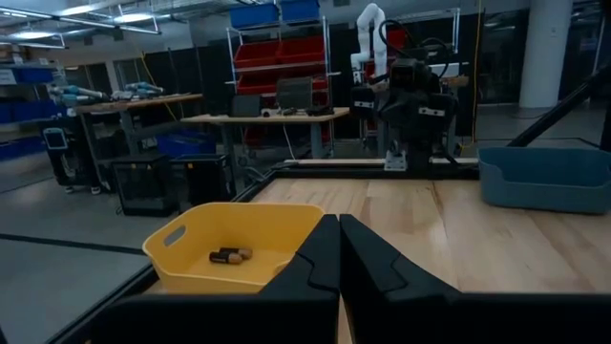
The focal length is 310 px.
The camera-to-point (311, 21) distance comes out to 3.53 metres.
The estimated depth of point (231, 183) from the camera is 2.68 metres.
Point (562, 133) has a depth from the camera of 3.46 metres.
